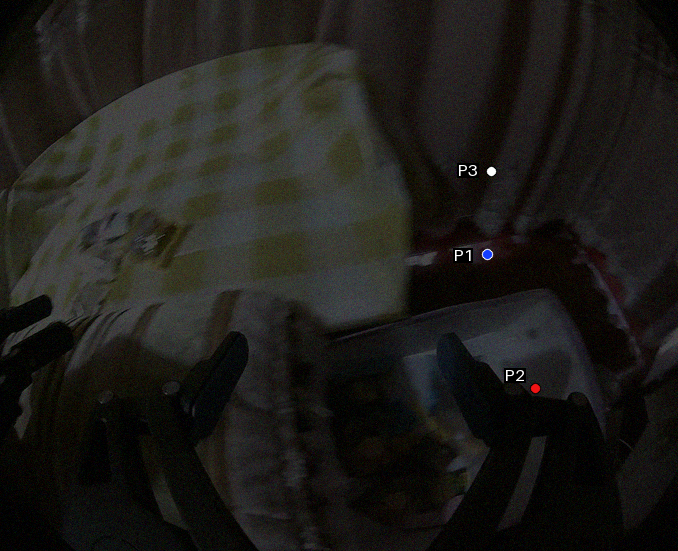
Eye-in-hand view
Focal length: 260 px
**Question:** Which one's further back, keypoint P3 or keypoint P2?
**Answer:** Keypoint P3

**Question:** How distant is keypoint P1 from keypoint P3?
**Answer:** 462 mm

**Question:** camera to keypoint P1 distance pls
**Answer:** 1107 mm

